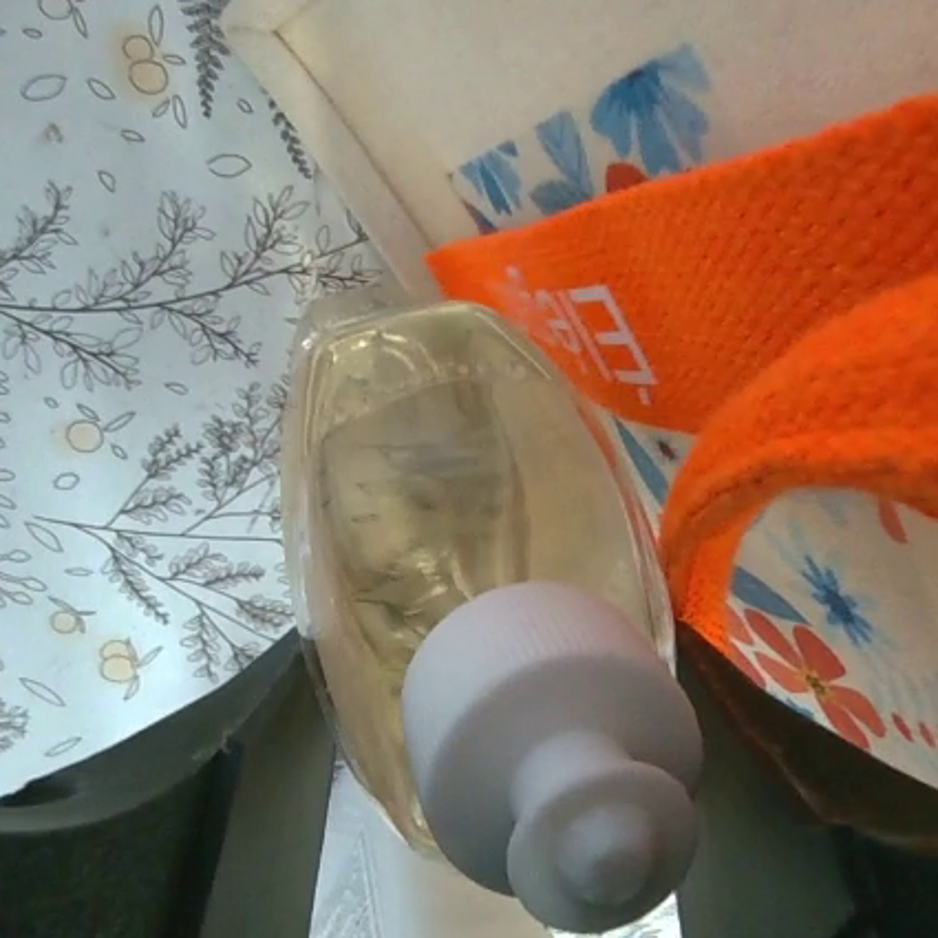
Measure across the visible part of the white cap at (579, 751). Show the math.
Real span ≈ 3.0 cm
Edge pixels: (419, 795), (696, 720)
Apparent span = √((696 − 419)² + (795 − 720)²) = 287 px
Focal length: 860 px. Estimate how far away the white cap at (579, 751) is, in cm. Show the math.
Distance from the camera = focal length × real span ÷ apparent span = 860 × 3.0 ÷ 287 = 9.0 cm
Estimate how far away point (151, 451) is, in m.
0.238
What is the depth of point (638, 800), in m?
0.080
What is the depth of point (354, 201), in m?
0.228
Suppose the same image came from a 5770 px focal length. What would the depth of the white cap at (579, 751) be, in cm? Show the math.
Distance from the camera = focal length × real span ÷ apparent span = 5770 × 3.0 ÷ 287 = 60.3 cm
